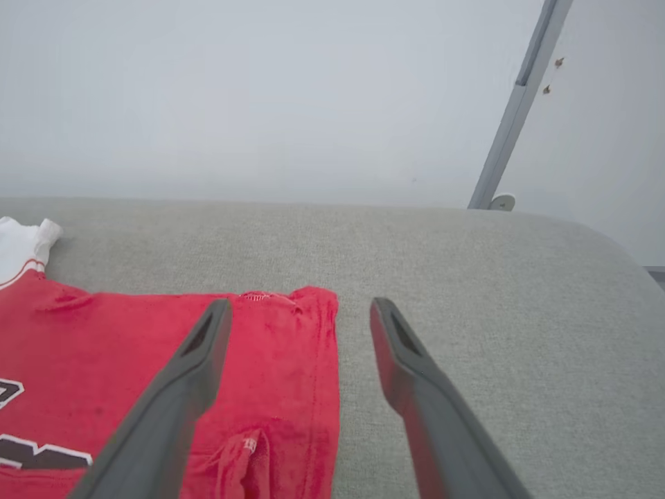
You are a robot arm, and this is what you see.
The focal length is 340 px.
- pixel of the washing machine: No washing machine in view.
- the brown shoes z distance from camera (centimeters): Brown shoes not found.
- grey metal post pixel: (508, 118)
